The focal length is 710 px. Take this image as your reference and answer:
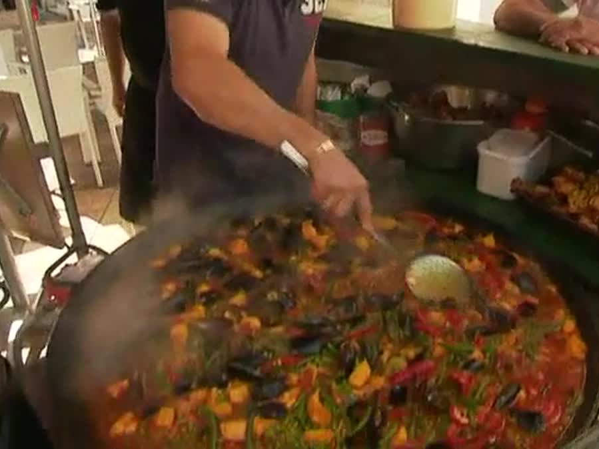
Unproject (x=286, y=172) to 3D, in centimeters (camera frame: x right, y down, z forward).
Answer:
(-3, -12, 163)

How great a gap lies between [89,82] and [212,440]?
16.6ft

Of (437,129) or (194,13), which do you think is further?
(437,129)

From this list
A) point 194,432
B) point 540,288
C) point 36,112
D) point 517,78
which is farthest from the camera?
point 36,112

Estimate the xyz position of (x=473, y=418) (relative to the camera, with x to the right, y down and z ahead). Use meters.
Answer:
(0.26, 0.29, 1.05)

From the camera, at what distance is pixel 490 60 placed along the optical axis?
159cm

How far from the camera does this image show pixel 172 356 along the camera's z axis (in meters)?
1.18

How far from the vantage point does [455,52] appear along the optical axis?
1677 millimetres

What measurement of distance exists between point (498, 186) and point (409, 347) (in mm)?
667

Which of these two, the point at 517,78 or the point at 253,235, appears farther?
the point at 517,78

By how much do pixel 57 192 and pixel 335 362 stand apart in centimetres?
120

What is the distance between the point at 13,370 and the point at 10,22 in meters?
5.10

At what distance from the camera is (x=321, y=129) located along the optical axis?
1.95 m

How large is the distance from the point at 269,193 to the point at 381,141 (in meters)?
0.49

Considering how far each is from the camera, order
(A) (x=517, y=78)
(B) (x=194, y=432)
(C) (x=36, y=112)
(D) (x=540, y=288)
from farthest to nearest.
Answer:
(C) (x=36, y=112), (A) (x=517, y=78), (D) (x=540, y=288), (B) (x=194, y=432)

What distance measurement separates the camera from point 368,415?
104 centimetres

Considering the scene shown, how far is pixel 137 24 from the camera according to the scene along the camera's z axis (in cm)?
203

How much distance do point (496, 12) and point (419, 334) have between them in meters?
1.02

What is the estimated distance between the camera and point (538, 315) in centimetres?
125

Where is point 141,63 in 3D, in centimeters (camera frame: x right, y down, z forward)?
(-46, -46, 206)

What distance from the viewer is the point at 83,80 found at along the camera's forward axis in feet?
18.1

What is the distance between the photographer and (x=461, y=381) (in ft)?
3.62
